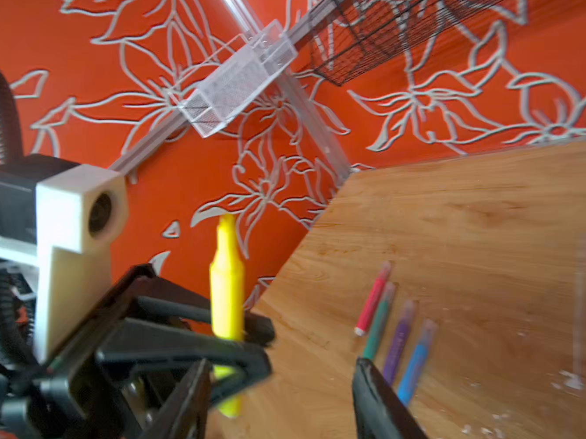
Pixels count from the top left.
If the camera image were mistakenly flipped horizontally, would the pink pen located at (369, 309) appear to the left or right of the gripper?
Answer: Left.
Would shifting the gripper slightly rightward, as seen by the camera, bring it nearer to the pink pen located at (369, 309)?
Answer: Yes.
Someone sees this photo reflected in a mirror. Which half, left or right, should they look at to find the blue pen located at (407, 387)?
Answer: Left.
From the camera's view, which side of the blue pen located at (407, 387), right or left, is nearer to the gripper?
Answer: Left.
